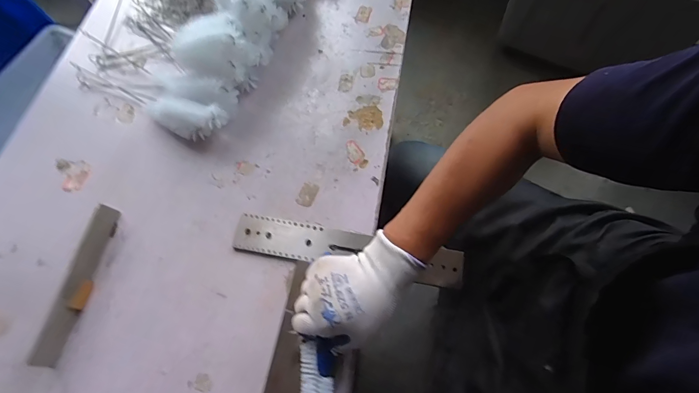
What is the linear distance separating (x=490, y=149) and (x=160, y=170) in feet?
1.47

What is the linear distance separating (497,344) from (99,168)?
640 mm

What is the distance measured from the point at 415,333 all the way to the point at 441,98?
2.902ft

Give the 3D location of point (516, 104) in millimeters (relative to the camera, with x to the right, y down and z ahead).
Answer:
(170, -94, 362)

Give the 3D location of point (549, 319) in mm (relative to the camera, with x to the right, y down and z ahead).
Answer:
(261, 160, 463)

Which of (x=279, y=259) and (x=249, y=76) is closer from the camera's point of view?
(x=279, y=259)

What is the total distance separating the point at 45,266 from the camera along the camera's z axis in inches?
18.95

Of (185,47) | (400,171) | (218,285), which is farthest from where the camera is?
(400,171)

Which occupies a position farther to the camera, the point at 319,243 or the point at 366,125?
the point at 366,125

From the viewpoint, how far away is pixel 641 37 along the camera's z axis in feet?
3.58

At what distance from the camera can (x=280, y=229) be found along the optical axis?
479 mm

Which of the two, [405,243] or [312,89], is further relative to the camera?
[312,89]

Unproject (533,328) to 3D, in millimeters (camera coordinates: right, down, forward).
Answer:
(245, 177, 473)

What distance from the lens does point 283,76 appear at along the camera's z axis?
0.60m

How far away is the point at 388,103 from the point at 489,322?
0.36 meters

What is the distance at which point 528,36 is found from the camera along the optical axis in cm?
126.3

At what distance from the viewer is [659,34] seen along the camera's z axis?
1.06m

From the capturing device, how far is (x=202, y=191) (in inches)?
20.00

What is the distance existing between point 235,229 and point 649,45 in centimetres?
135.7

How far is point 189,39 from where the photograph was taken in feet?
1.69

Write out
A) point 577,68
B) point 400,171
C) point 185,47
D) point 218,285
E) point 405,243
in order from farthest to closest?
point 577,68 > point 400,171 > point 185,47 > point 218,285 > point 405,243

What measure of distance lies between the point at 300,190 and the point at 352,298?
19.9 cm

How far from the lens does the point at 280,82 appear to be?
589 millimetres
